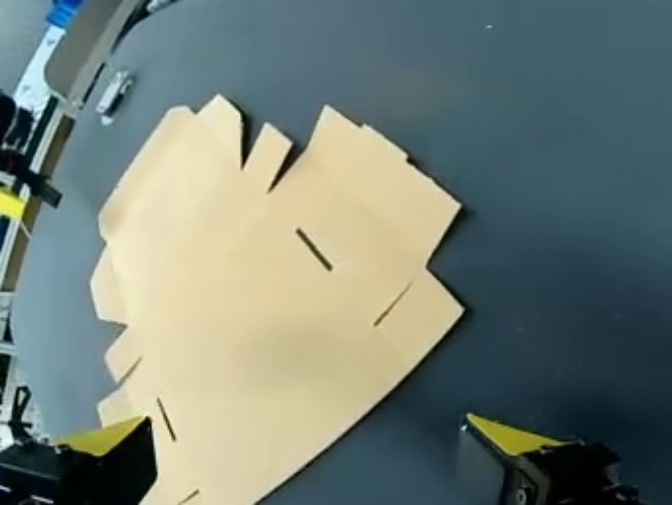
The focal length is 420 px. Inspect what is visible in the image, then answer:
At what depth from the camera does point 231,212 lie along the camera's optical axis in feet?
1.092

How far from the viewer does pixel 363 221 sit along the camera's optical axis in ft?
0.853

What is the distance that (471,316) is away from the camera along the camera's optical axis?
0.682ft

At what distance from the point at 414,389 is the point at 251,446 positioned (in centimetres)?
12.3

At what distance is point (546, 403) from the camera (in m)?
0.174

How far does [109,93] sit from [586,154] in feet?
2.213

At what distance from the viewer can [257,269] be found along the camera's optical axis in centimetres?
29.9

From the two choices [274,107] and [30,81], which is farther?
[30,81]

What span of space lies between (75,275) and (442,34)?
1.708 feet

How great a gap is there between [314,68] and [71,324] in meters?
0.428

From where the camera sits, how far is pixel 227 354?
29.0 cm

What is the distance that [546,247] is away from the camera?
0.196 metres

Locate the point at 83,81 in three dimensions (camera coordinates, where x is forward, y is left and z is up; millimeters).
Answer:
(1543, 1139, 811)

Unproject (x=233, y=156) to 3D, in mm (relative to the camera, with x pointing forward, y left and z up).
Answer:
(353, 89, 85)

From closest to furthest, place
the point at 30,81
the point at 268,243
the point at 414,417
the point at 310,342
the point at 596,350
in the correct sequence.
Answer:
the point at 596,350 < the point at 414,417 < the point at 310,342 < the point at 268,243 < the point at 30,81

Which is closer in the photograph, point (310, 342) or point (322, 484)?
point (322, 484)

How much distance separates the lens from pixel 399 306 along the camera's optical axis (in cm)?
23.1

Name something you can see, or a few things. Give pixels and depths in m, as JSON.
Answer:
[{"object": "flat box", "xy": [267, 298], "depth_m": 0.285}]
